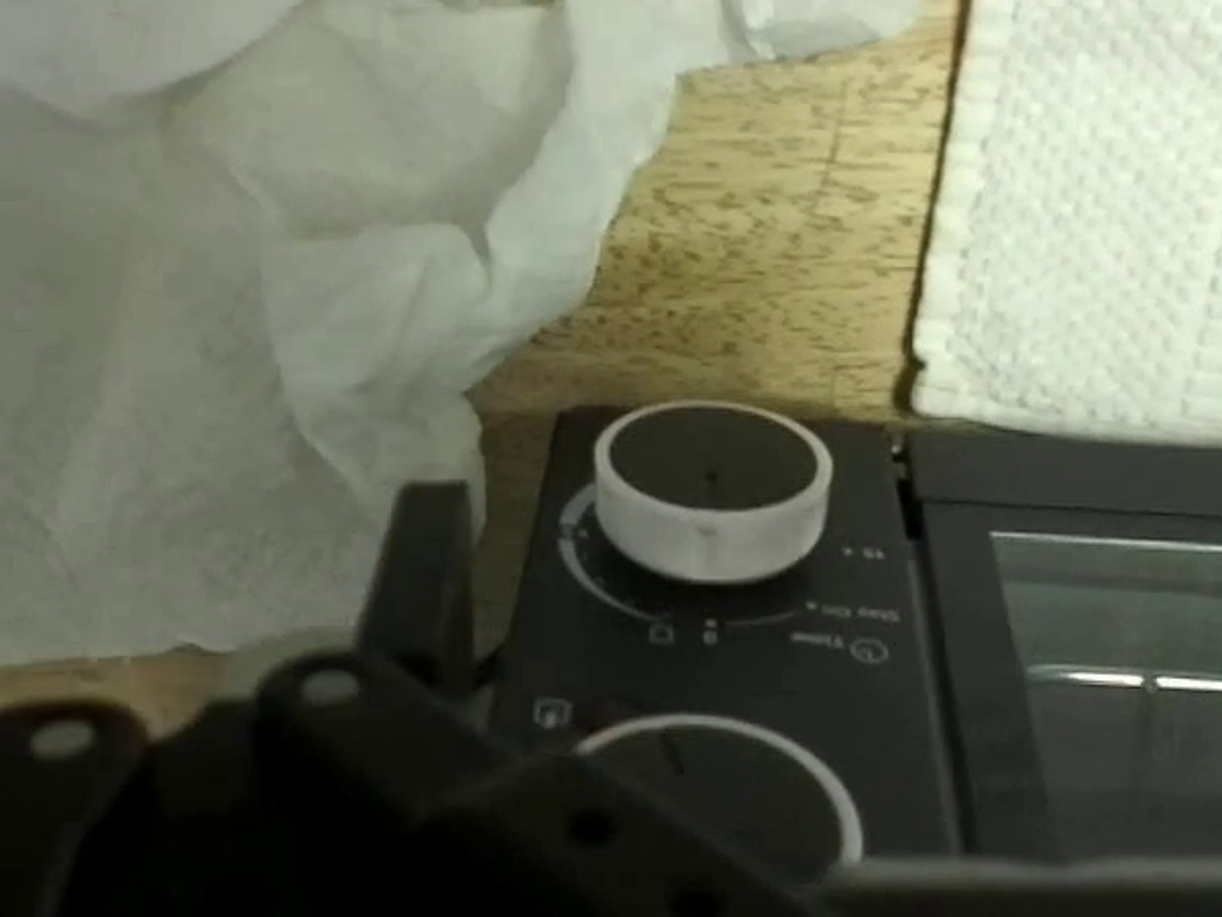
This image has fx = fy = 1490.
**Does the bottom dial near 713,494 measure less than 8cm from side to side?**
Yes.

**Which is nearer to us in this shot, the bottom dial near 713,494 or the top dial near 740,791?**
The top dial.

